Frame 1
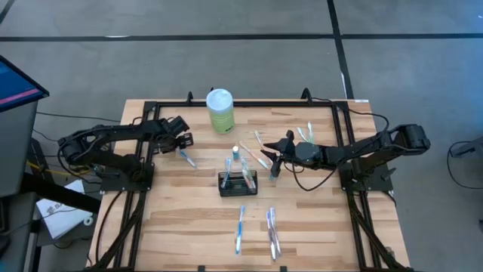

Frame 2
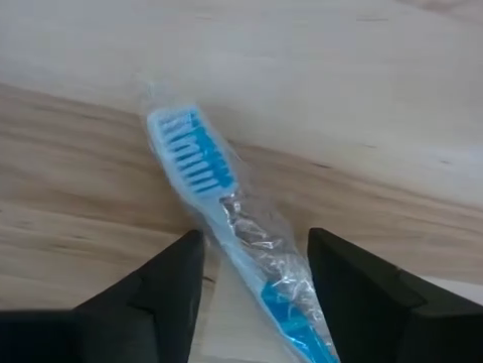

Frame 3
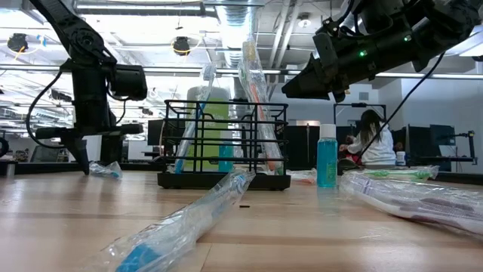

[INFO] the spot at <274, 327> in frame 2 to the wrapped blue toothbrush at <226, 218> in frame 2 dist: 5.2 centimeters
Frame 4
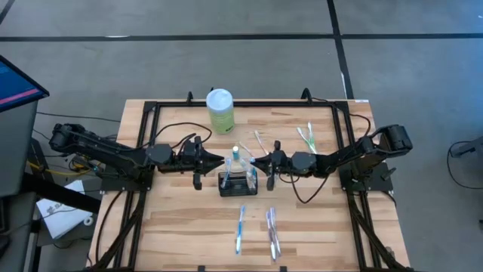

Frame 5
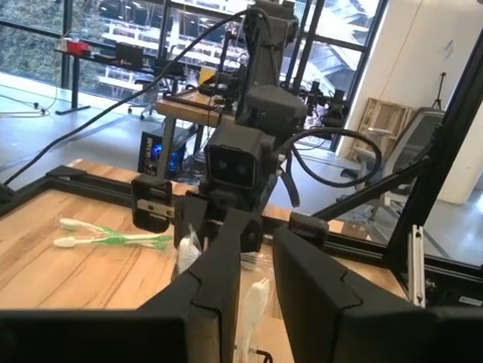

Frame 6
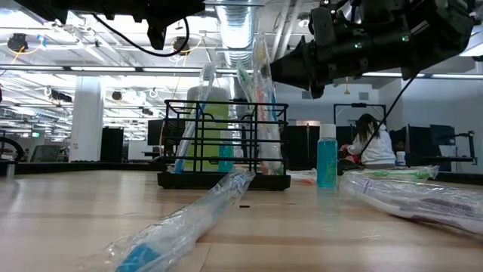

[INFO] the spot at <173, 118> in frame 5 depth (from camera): 187.8 centimeters
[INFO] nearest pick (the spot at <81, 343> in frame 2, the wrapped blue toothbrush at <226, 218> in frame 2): the spot at <81, 343> in frame 2
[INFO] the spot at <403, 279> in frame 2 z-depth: 7.1 centimeters
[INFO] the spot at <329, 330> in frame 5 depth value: 6.3 centimeters
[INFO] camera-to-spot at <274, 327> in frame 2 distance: 12.3 centimeters
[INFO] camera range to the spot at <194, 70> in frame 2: 10.3 centimeters
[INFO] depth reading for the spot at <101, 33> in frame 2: 9.7 centimeters
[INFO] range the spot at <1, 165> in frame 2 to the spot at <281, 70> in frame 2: 9.4 centimeters
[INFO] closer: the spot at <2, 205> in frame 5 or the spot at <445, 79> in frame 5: the spot at <2, 205> in frame 5
